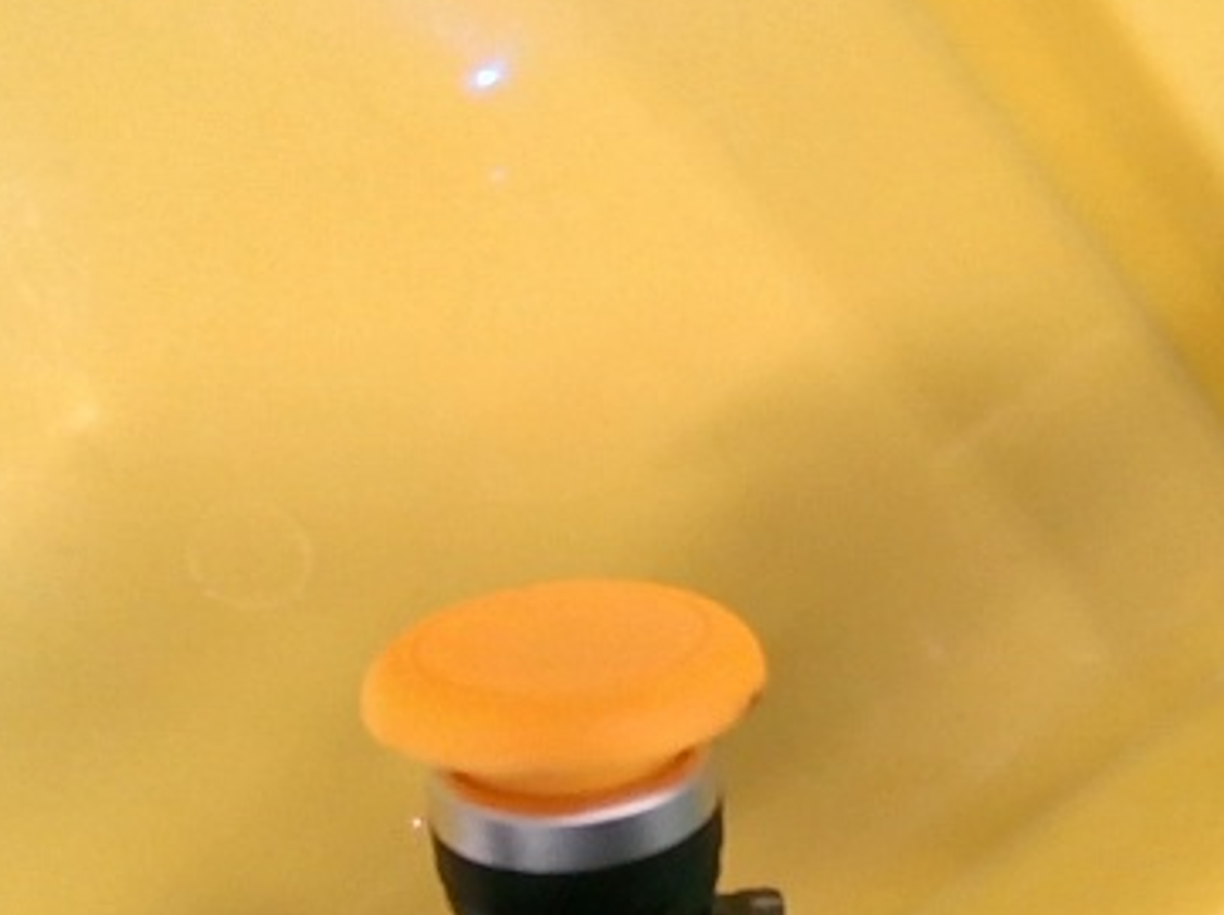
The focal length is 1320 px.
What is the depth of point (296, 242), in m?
0.160
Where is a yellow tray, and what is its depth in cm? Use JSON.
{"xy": [171, 242], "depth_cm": 15.8}
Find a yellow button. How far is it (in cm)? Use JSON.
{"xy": [547, 693], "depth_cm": 12.8}
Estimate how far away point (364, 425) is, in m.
0.169
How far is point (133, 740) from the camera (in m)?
0.183
